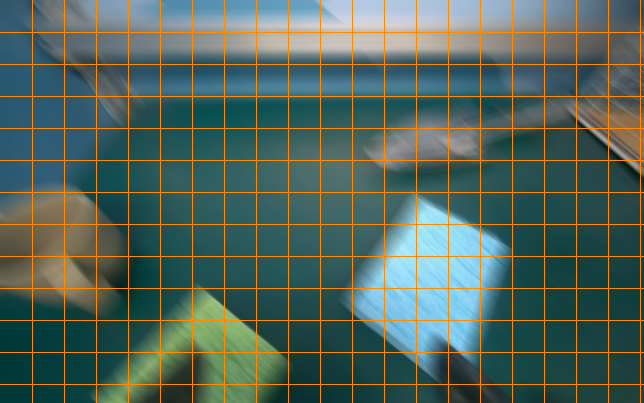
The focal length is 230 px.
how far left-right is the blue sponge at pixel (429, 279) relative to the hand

8.1 centimetres to the right

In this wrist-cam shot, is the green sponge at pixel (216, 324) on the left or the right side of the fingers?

left

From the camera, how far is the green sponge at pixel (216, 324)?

about 14.0 centimetres

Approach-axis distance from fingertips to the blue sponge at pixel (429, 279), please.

about 6.4 centimetres

